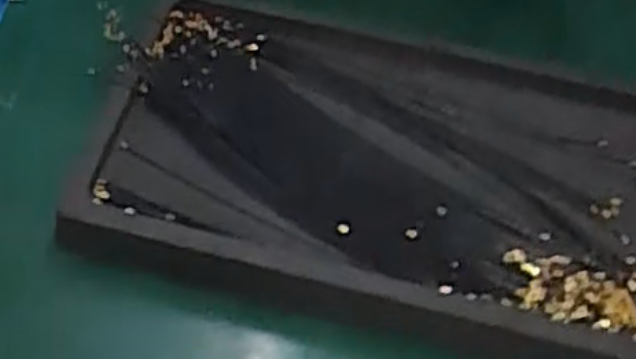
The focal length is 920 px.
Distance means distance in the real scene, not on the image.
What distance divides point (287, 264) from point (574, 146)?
5.92 inches

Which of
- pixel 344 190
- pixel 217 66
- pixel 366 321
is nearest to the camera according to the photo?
pixel 366 321

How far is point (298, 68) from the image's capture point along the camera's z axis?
0.433 metres

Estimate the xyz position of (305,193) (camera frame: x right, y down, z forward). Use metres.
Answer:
(-0.005, 0.005, 0.374)

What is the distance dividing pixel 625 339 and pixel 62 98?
0.797 feet

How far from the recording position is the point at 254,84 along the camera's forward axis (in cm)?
41.5

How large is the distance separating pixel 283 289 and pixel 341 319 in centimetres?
2.3

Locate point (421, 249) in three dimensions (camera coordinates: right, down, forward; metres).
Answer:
(0.038, 0.026, 0.361)

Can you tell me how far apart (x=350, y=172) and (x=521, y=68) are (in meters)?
0.115

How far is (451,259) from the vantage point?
1.187 feet

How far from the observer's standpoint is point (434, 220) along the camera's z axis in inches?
14.73

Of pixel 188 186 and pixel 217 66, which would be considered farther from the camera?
pixel 217 66

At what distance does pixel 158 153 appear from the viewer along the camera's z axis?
378 millimetres

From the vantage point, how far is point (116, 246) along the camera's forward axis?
34.0cm

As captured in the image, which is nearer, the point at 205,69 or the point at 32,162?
the point at 32,162

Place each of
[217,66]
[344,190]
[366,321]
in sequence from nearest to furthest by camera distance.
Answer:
[366,321]
[344,190]
[217,66]

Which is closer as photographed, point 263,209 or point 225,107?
point 263,209

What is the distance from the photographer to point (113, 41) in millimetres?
406

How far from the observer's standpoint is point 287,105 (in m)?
0.410

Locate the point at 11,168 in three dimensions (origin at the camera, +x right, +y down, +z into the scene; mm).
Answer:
(-127, -4, 369)

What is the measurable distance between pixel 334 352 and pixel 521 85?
171mm

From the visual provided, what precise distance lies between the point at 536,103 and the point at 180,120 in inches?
6.35

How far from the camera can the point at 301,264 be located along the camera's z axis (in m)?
0.344
